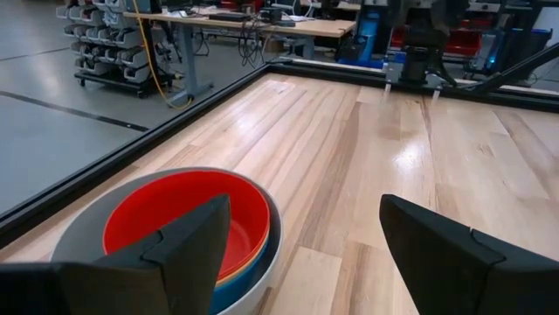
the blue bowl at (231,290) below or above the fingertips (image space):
Below
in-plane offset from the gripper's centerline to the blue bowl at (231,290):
4.2 cm to the left, then 8.2 cm down
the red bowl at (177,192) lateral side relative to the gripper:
Left
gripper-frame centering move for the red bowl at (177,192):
10.6 cm to the left, then 6.1 cm down
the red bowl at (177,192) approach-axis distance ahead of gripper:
13.5 cm
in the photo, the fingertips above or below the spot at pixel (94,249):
Above
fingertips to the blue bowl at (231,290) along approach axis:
4.3 cm
